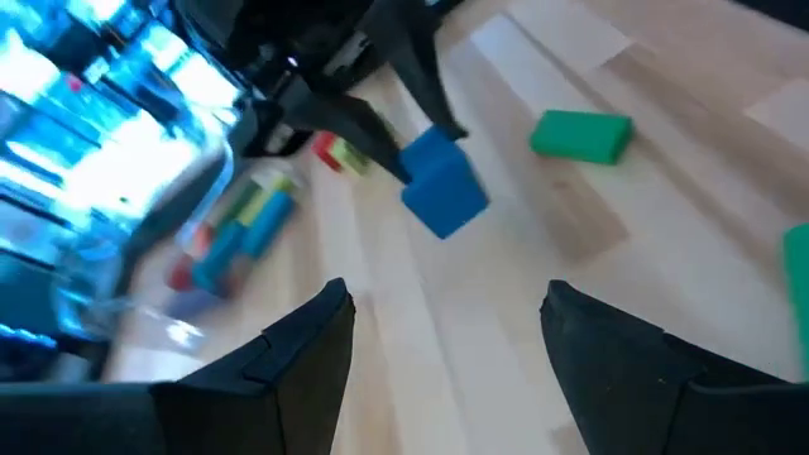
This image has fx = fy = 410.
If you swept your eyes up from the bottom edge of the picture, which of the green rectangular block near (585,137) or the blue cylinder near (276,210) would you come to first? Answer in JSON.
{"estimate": "the blue cylinder"}
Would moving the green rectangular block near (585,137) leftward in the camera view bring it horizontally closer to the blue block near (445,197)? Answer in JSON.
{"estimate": "yes"}
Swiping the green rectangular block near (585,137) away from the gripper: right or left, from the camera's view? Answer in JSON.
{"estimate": "right"}
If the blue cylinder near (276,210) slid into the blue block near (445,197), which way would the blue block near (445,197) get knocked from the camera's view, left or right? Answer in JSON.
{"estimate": "right"}
